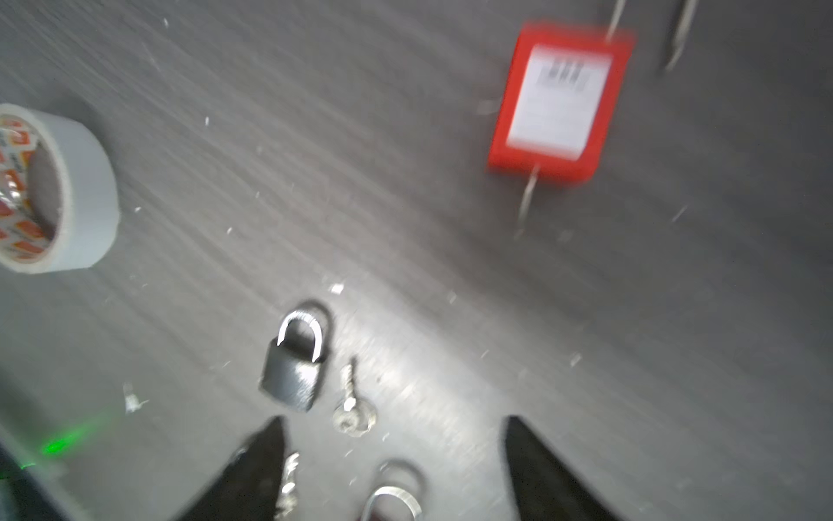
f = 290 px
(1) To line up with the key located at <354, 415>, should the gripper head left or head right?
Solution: Left.
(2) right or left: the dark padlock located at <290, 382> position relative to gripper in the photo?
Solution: Left.
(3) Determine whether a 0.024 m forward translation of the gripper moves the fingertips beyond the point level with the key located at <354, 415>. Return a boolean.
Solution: False
